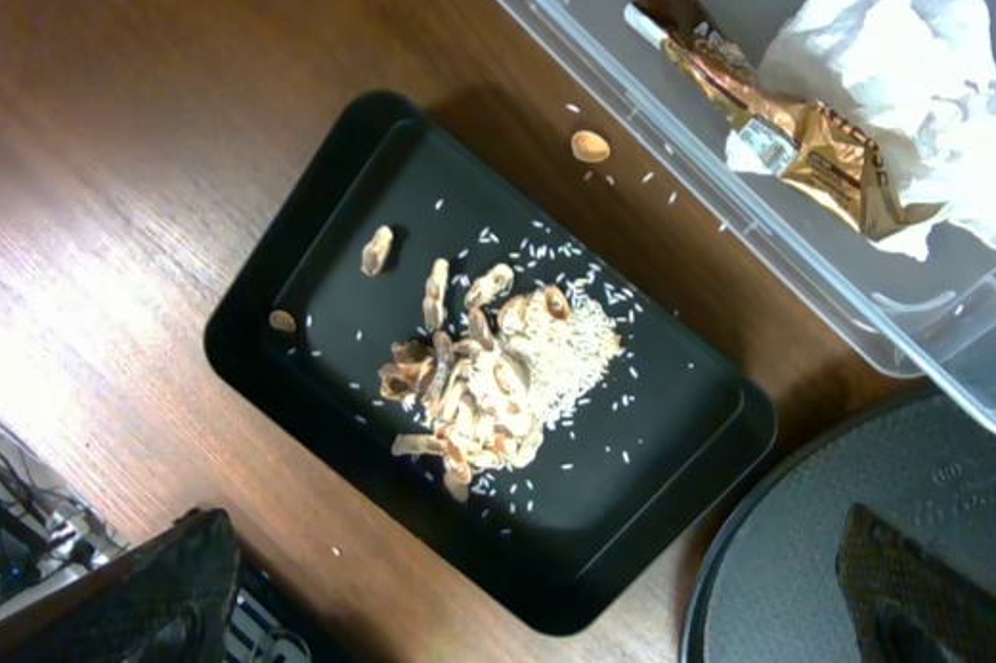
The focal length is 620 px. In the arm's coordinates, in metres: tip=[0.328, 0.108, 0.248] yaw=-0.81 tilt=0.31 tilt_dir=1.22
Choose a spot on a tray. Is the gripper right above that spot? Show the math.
Tray: pixel (633, 469)
Spot straight below the gripper: (607, 302)
Error right in the picture ≈ 0.017 m
Error up in the picture ≈ -0.098 m
Picture right, in the arm's axes = (cos(yaw), sin(yaw)) = (cos(-0.81), sin(-0.81)) = (0.689, -0.724)
Picture up, in the arm's axes = (-sin(yaw), cos(yaw)) = (0.724, 0.689)
Move = error right × picture right + error up × picture up = 0.017 × (0.689, -0.724) + (-0.098) × (0.724, 0.689) = (-0.059, -0.080) m
New position = tip + move = (0.328, 0.108) + (-0.059, -0.080) = (0.269, 0.028) m
Length of the move = √((-0.059)² + (-0.080)²) = 0.099 m
Lined up (within 0.02 m)? 0.099 ≥ 0.02, so no
